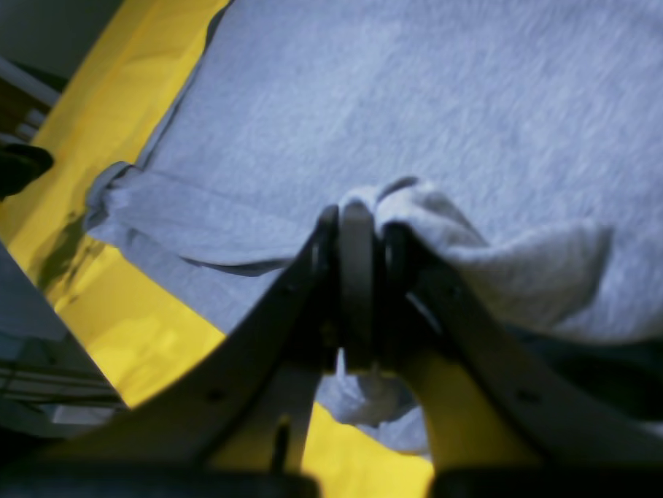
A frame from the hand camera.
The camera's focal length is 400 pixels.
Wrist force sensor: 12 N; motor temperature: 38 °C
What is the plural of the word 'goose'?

Geese

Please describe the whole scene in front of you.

A large piece of grey-blue cloth is spread over a yellow surface, with some of it raised and folded around my black gripper. The gripper is blurry and comes up from the bottom of the view. Dark, out-of-focus shapes can be seen beyond the yellow surface on the left.

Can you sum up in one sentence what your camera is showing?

A piece of grey-blue fabric, partly bunched up, lies on a bright yellow surface with my dark gripper in front of it.

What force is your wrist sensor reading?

My wrist force sensor reads 12 N.

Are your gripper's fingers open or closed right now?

They look closed, with the fingers together at the fabric.

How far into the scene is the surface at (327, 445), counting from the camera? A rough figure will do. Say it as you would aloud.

Twenty-four centimetres

